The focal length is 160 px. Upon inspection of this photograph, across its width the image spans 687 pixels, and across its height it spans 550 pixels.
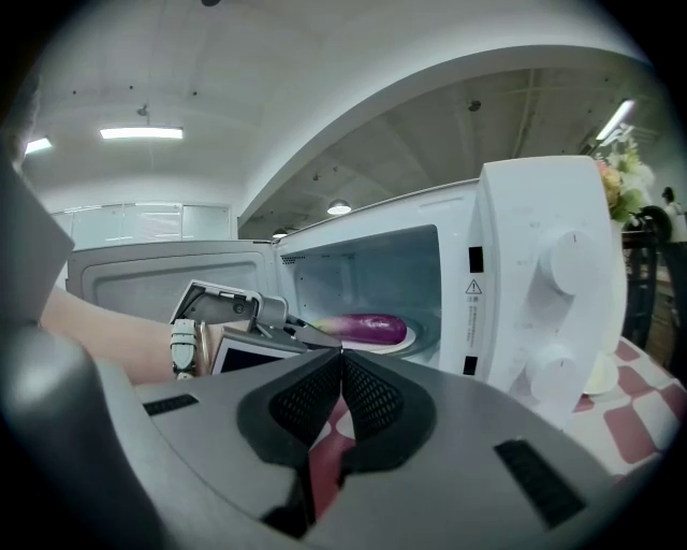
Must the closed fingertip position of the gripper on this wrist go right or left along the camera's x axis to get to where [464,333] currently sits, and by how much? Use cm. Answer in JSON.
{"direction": "right", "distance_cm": 11.7}

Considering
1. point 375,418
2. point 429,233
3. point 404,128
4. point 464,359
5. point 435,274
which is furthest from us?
point 404,128

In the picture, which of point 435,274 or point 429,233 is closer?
point 429,233

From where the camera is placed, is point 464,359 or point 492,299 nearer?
point 492,299

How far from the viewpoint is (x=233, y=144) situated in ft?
7.01

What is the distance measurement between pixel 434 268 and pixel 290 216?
18.763 feet

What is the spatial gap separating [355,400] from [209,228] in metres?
3.50

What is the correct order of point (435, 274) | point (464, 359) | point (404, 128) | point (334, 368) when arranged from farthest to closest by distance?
point (404, 128) > point (435, 274) > point (464, 359) > point (334, 368)

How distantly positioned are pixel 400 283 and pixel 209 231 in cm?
336.8

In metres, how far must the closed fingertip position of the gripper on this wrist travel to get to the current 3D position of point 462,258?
0.13

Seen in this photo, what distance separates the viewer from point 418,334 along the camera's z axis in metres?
0.27

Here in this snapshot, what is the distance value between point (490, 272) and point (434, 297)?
0.29m

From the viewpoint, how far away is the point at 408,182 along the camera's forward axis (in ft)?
12.75

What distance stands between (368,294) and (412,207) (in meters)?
0.37

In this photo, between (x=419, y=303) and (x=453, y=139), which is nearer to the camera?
(x=419, y=303)

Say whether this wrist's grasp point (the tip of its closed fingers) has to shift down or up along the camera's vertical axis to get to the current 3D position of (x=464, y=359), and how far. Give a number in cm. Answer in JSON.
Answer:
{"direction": "down", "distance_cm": 3.0}

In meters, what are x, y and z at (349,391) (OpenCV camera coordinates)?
(0.002, 0.079, 0.094)

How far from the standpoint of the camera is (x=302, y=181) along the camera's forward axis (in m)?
3.31

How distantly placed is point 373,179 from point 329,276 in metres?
4.19

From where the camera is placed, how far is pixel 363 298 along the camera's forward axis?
507 mm

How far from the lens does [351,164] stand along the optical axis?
10.306ft

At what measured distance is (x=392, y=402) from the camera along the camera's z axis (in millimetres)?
61

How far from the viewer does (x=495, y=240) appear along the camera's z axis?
88 millimetres

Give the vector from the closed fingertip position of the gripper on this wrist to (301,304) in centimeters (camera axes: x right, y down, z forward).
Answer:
(-9.7, 2.1, 26.1)

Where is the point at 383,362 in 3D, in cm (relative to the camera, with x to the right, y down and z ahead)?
(2.2, 5.1, 8.4)

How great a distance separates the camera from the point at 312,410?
73 mm

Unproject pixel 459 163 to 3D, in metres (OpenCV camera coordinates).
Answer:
(2.590, -2.476, 2.814)
